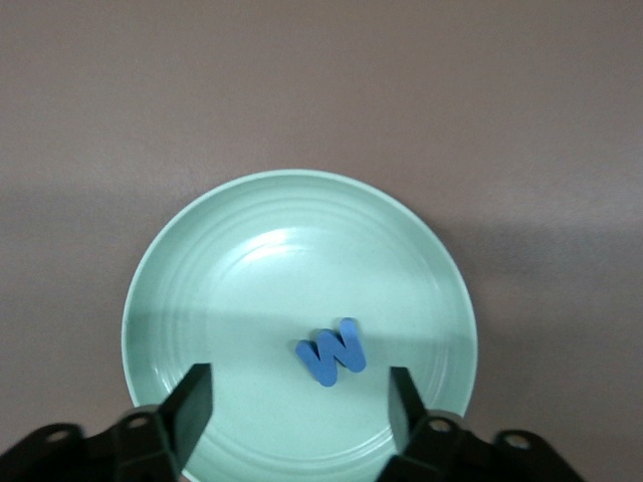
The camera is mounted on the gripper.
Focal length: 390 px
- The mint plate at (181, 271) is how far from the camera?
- 233 mm
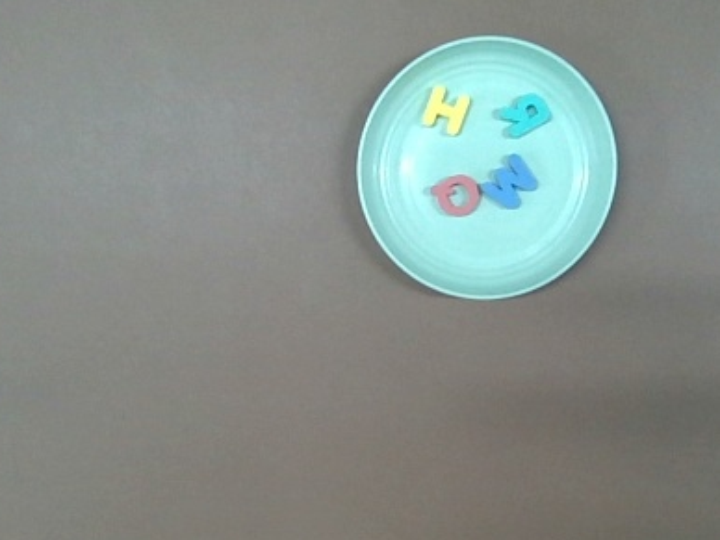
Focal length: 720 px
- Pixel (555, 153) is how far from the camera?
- 572 mm
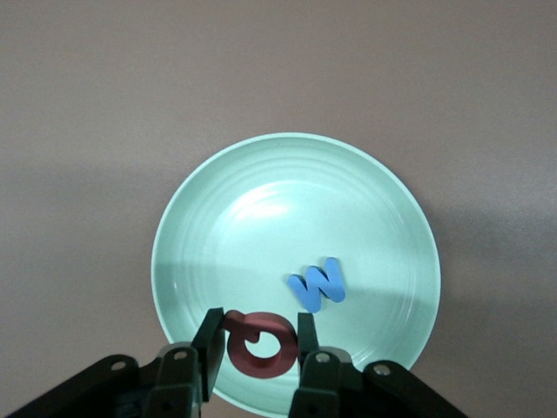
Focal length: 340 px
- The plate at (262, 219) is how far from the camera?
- 254 mm
